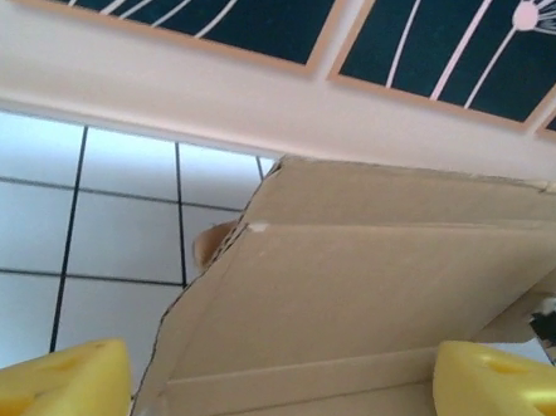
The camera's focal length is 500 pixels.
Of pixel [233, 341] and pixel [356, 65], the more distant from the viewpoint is pixel [356, 65].
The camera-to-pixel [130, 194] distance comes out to 48.8cm.
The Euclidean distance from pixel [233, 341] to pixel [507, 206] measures 17.1cm.
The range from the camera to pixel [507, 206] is 26.0cm.
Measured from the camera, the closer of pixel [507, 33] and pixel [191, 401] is pixel [191, 401].
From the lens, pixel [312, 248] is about 24.0cm away.
